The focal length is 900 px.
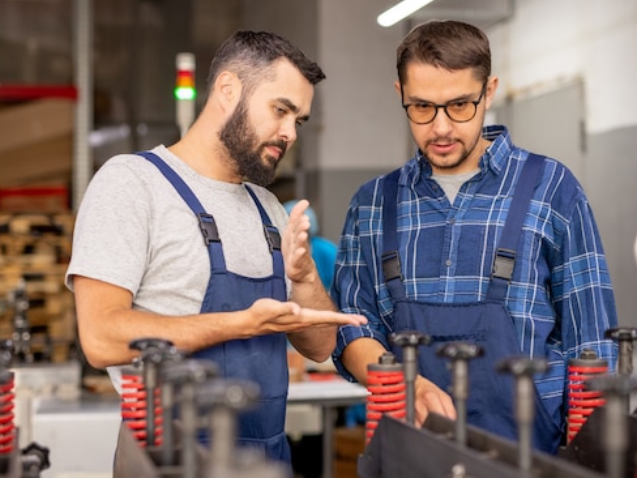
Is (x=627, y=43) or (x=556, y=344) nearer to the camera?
(x=556, y=344)

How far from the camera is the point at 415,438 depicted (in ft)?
4.20

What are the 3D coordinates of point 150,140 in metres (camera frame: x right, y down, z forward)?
(-1.37, -0.80, 7.36)

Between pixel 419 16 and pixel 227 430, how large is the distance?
16.1 ft

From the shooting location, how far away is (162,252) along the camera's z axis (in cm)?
170

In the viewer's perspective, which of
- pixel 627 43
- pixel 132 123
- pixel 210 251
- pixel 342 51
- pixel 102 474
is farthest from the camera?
pixel 132 123

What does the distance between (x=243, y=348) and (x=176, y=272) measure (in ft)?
0.63

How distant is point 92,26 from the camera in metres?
7.38

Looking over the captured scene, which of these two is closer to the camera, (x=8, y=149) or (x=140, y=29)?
(x=8, y=149)

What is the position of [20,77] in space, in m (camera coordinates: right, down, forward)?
(-2.42, -1.31, 7.31)

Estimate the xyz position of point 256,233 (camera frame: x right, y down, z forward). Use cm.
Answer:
(-13, -1, 186)

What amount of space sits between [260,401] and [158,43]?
620 cm

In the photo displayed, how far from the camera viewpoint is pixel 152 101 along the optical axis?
292 inches

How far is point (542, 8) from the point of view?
496 centimetres

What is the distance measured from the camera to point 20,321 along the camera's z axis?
3.69m

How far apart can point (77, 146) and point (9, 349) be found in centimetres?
535

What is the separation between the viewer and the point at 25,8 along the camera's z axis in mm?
7468

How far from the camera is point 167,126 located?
7414 millimetres

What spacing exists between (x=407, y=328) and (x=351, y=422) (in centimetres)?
285

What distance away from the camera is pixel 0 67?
7257 millimetres

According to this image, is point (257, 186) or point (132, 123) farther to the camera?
point (132, 123)

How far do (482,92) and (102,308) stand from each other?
88 cm

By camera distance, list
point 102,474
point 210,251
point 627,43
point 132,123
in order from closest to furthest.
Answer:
point 210,251
point 102,474
point 627,43
point 132,123
